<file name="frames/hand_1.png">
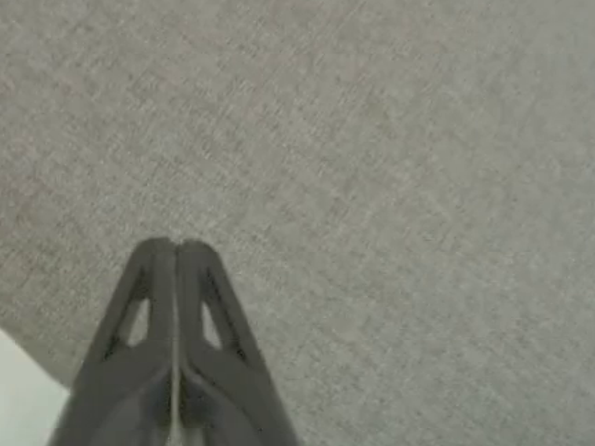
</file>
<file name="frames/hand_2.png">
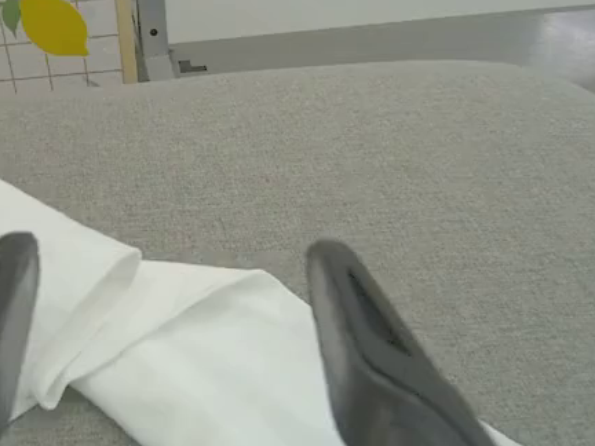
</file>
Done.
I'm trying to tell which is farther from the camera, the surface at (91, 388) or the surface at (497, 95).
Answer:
the surface at (497, 95)
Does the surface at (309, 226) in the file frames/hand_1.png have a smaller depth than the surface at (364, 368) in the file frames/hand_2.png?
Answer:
no
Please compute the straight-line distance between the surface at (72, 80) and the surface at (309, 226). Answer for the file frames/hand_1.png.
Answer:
approximately 6.5 centimetres
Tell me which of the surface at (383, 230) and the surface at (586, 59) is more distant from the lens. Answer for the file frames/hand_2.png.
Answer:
the surface at (586, 59)
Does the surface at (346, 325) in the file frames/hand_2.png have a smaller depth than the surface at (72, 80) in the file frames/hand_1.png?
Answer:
yes
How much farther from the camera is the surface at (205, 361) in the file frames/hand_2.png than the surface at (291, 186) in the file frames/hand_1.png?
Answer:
4.8 centimetres
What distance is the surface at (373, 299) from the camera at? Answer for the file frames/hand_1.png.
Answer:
approximately 16.8 centimetres
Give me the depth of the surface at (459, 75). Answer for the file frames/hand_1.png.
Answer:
approximately 20.1 centimetres
